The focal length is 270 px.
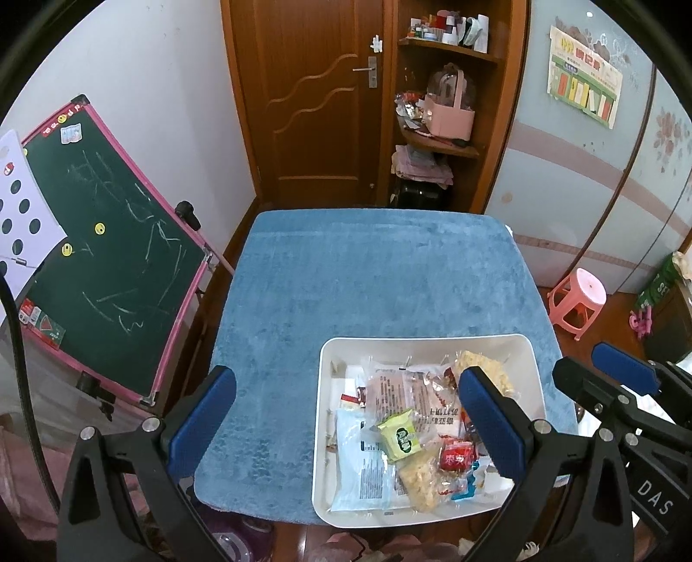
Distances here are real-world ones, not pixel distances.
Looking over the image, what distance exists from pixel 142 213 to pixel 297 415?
0.621 meters

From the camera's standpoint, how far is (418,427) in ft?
0.978

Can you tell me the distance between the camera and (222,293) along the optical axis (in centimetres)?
134.1

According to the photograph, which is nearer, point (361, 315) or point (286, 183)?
point (361, 315)

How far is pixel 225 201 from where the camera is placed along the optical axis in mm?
1338

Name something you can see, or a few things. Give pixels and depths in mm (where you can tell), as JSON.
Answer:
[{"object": "yellow crispy snack", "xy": [486, 372]}, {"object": "pink stool", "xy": [579, 298]}, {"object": "red packet", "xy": [454, 458], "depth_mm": 259}, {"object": "blue-covered table", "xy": [367, 268], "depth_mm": 523}, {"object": "white tray", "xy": [324, 358], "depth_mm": 340}, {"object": "corner shelf", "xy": [441, 146], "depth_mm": 849}]

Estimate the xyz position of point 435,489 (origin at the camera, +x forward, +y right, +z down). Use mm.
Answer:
(246, 112, 241)

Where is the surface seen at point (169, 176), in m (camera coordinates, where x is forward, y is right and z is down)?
(0.831, -0.708, -0.474)

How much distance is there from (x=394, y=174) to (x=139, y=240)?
1384mm

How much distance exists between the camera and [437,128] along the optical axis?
85.8 centimetres

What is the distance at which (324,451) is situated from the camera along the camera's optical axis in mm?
302

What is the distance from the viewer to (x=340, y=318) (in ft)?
1.503

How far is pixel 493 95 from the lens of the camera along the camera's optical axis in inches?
23.83

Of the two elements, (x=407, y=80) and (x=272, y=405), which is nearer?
(x=272, y=405)

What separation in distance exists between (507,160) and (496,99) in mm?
246

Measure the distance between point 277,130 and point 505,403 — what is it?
1697 millimetres

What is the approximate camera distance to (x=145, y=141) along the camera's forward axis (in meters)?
0.636

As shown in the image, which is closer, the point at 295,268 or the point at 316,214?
the point at 295,268
